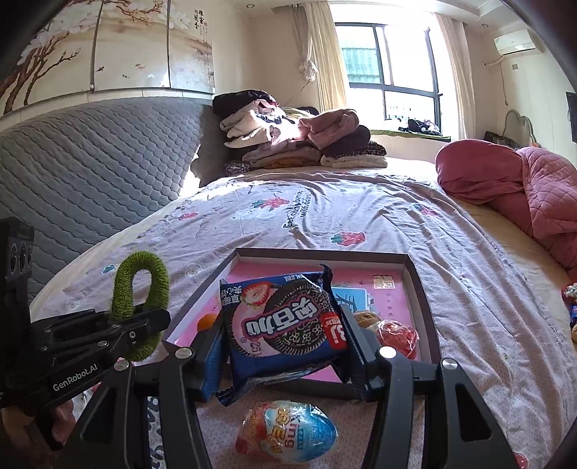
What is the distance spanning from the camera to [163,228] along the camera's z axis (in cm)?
59.6

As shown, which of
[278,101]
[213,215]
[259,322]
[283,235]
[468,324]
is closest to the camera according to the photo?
[259,322]

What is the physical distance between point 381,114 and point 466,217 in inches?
121.74

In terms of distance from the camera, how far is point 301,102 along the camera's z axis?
2.25m

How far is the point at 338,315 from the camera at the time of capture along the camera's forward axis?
0.331 ft

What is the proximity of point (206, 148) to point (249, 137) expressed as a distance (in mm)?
264

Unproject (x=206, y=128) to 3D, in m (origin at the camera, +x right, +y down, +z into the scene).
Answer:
(-0.495, -0.769, 1.164)

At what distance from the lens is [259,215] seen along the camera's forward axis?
585 millimetres

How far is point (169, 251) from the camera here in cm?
47.0

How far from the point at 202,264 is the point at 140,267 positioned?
9.81 inches

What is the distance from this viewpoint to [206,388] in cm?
6.5

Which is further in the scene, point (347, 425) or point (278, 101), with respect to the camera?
point (278, 101)

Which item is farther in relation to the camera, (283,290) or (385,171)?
(385,171)

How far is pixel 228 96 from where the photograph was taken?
1.20 meters

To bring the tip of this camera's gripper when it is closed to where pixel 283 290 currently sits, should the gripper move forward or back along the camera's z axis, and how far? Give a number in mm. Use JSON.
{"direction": "back", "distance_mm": 21}

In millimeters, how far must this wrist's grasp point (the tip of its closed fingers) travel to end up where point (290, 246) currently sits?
320

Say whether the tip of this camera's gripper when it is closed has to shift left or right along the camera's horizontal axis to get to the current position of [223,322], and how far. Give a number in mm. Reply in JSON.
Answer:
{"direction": "left", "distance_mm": 31}

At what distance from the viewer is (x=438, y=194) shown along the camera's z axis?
0.56 m

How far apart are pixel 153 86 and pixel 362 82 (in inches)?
115.53

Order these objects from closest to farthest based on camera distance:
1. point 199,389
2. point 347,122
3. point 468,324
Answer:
point 199,389 → point 468,324 → point 347,122

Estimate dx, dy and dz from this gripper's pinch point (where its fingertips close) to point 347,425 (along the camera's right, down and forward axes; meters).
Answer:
(0.053, 0.115, 0.016)

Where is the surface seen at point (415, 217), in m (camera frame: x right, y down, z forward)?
(0.325, -0.087, 0.484)

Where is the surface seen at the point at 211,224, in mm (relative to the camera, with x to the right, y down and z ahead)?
(-199, -74, 567)

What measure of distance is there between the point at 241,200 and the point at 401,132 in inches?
99.90

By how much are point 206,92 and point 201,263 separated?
5.746 feet

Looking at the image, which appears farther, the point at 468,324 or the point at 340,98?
the point at 340,98

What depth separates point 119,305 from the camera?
0.422 feet
